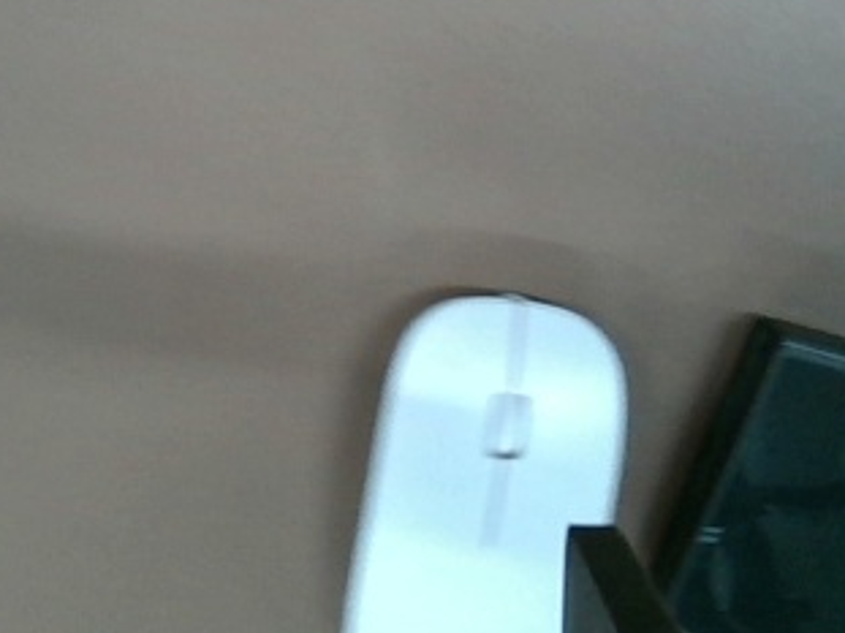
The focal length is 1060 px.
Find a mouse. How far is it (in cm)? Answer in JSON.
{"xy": [504, 406], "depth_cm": 24.6}
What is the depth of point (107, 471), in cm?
26.5
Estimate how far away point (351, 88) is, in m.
0.24
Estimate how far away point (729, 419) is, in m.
0.25
